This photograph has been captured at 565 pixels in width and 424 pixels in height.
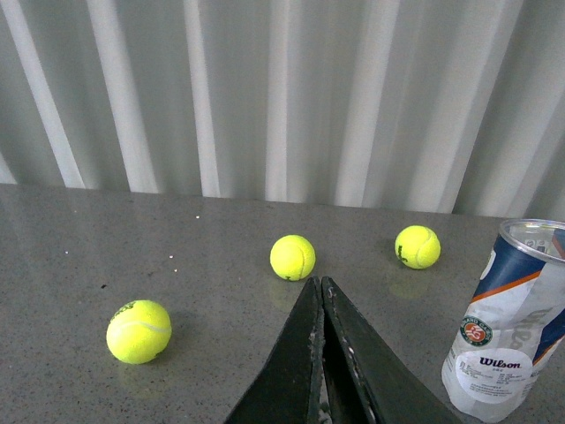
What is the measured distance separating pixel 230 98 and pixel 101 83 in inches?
9.72

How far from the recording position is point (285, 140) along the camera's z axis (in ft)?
2.171

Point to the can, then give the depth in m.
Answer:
[510, 320], 0.291 m

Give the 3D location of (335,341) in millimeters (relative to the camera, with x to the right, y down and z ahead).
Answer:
(11, 27, 76)

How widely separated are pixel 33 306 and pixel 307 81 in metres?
0.537

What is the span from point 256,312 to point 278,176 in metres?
0.318

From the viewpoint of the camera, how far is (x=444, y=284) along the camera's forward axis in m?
0.537

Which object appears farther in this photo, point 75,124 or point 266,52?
point 75,124

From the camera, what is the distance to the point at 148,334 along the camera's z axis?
0.372m

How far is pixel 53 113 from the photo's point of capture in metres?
0.661

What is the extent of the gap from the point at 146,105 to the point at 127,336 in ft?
1.476

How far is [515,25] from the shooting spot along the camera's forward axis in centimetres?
55.0

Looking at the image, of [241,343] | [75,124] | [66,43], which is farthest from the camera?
[75,124]

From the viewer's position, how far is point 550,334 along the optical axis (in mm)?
299

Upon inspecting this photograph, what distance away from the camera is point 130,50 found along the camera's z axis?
596mm

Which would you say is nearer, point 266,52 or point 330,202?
point 266,52

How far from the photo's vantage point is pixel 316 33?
57.8 centimetres

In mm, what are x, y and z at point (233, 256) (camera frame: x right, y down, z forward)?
(-79, 63, 572)
